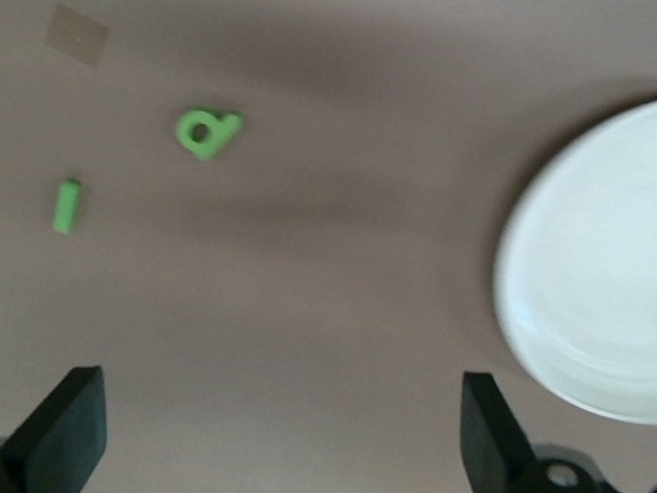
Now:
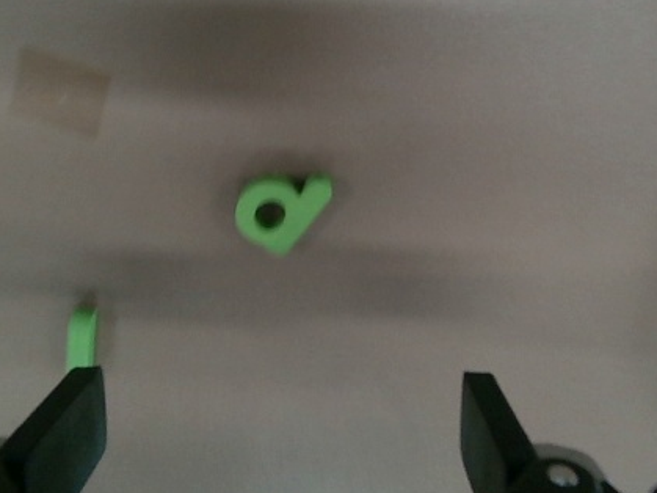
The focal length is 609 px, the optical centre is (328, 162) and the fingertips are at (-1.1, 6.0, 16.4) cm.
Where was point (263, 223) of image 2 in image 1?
[195, 137]
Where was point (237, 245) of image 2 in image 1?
[177, 149]
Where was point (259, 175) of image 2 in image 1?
[196, 106]
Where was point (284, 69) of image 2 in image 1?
[220, 39]
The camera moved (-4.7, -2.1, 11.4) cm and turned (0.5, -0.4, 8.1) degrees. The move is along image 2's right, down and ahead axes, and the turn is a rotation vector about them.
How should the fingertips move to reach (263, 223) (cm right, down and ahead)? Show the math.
Match in image 1: (195, 137)
Lens distortion: small
With the camera's turn undone = (195, 137) rotated by (-0.5, 0.4, -8.1) degrees = (198, 161)
Shift in x = 198 − 263 = -65 px
Pixels from centre = 198 − 328 = -130 px
Depth = (focal length × move right − pixels from centre × move ahead) / shift = (609 × (-4.7) − (-130) × 11.4) / (-65) = (-2862.3 − (-1482)) / (-65) = -1380.3 / (-65) = 21.2 cm
Right of the camera = (x − centre x) × depth / focal length = (263 − 328) × 21.2 / 609 = -2.3 cm
Down from the camera = (y − centre y) × depth / focal length = (223 − 162) × 21.2 / 609 = 2.1 cm
Offset = (right, down, depth) − fingertips = (-2.3, 2.1, 21.2) − (-1.1, 6.0, 16.4) = (-1.2, -3.9, 4.8) cm
Between the fingers? no
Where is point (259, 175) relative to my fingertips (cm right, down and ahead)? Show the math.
Match in image 1: (196, 106)
Lens distortion: small
With the camera's turn undone = (196, 106) rotated by (-0.5, 0.4, -8.1) degrees = (194, 130)
Shift in x = 194 − 259 = -65 px
Pixels from centre = 194 − 328 = -134 px
Depth = (focal length × move right − pixels from centre × move ahead) / shift = (609 × (-4.7) − (-134) × 11.4) / (-65) = (-2862.3 − (-1527.6)) / (-65) = -1334.7 / (-65) = 20.5 cm
Right of the camera = (x − centre x) × depth / focal length = (259 − 328) × 20.5 / 609 = -2.3 cm
Down from the camera = (y − centre y) × depth / focal length = (175 − 162) × 20.5 / 609 = 0.4 cm
Offset = (right, down, depth) − fingertips = (-2.3, 0.4, 20.5) − (-1.1, 6.0, 16.4) = (-1.2, -5.6, 4.1) cm
Between the fingers? no
